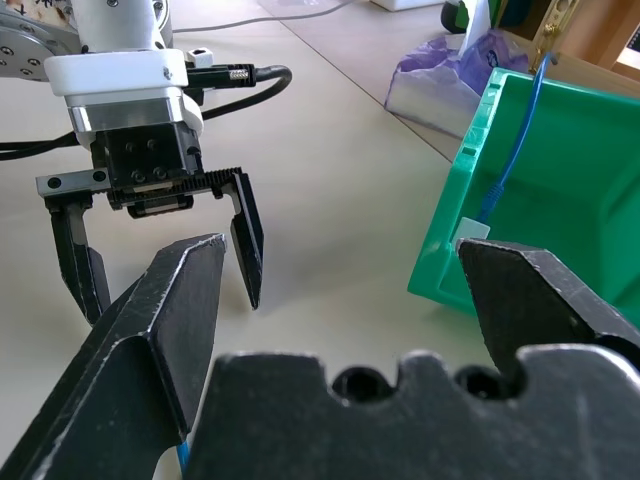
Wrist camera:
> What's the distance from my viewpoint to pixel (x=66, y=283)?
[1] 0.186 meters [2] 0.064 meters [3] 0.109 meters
1
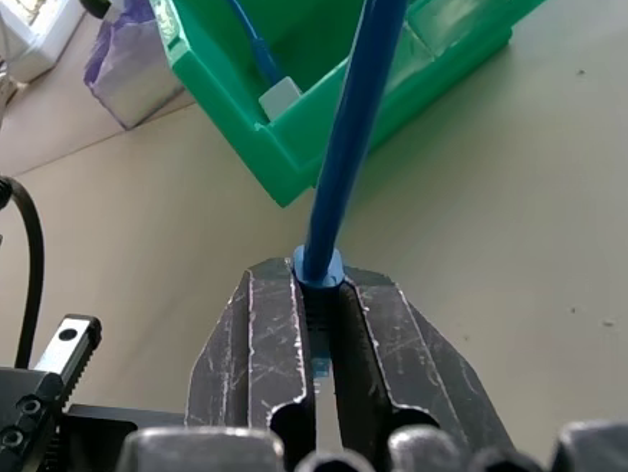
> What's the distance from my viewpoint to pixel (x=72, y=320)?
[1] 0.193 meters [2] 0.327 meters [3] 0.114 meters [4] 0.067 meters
1
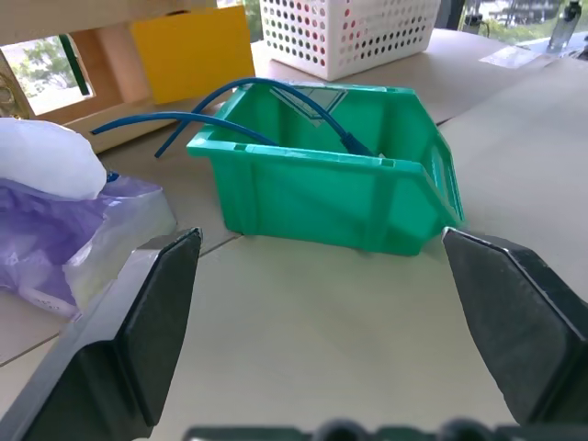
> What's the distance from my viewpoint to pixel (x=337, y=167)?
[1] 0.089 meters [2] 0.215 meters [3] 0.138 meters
2
